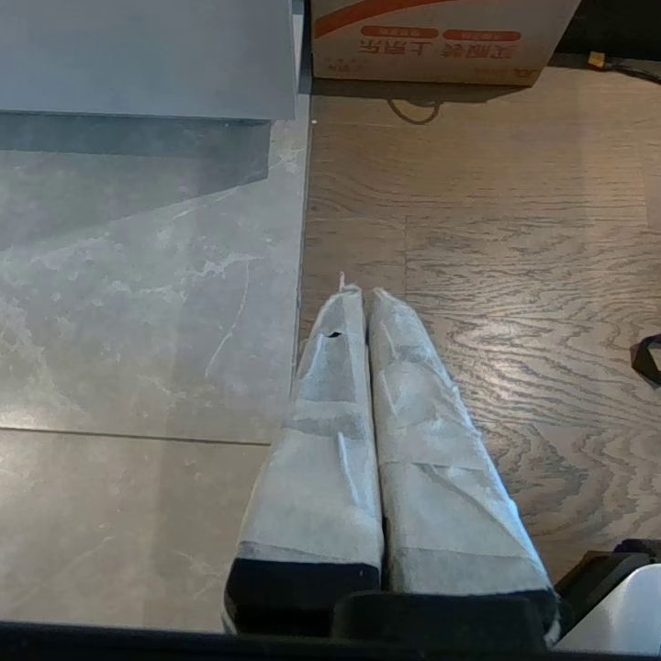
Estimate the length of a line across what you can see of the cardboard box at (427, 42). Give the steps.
Physical span ≈ 30.4 cm
Endpoints: (312, 42), (557, 42)
Apparent span = 557 - 312 = 245 px
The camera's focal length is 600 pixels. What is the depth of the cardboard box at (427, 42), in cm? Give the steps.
Distance from the camera = focal length × physical span / apparent span = 600 × 30.4 / 245 = 74.4 cm
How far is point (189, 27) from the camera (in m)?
0.548
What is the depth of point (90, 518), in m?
0.665
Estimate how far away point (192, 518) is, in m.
0.663
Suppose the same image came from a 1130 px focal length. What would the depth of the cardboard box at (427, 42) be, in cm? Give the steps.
Distance from the camera = focal length × physical span / apparent span = 1130 × 30.4 / 245 = 140.2 cm
